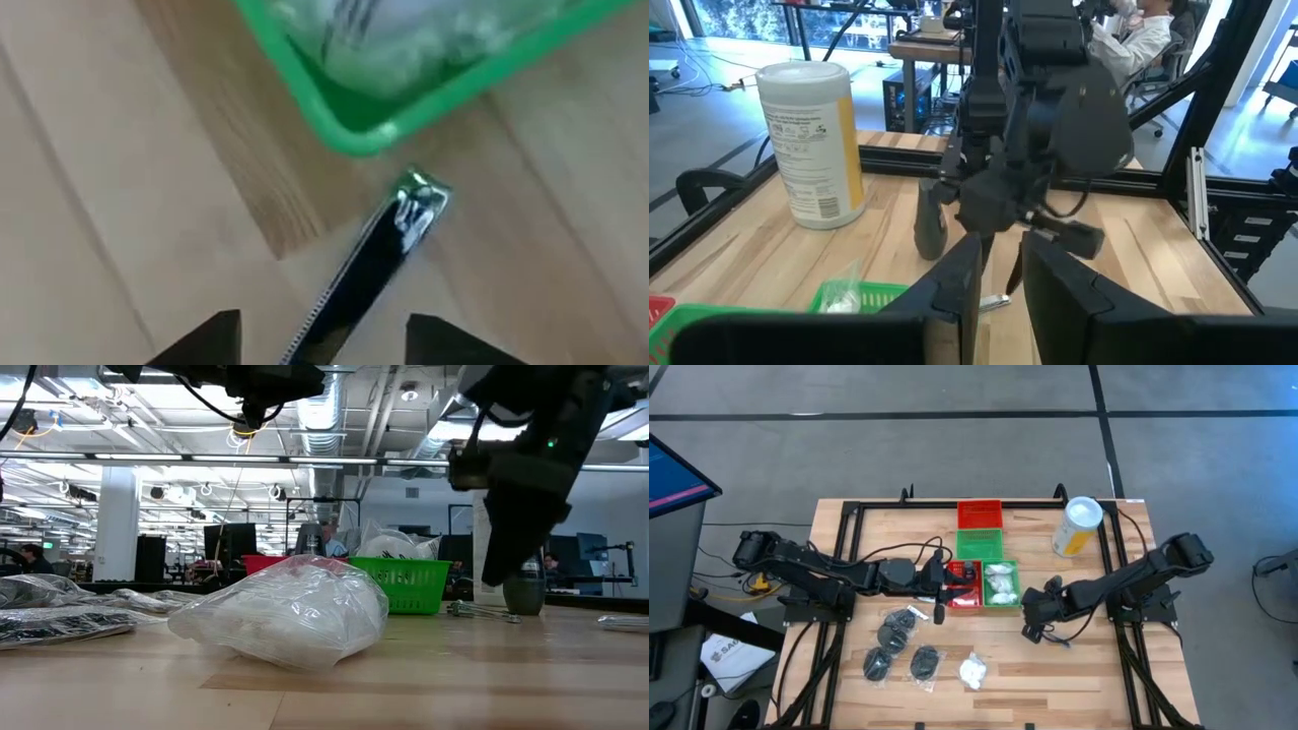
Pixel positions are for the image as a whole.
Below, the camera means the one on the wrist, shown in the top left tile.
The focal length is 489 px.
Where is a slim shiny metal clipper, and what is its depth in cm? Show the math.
Location: (352, 297)
Endpoints: (332, 280), (368, 307)
Size in the image = √((368 − 332)² + (307 − 280)²) = 45 px
Real size ≈ 1.3 cm
Depth = focal length × real size / size in the image = 489 × 1.3 / 45 = 14.1 cm
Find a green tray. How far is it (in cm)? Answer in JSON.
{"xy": [399, 115], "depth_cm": 8.5}
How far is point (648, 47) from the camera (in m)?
0.14
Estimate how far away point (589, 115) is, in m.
0.14
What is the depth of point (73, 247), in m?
0.15
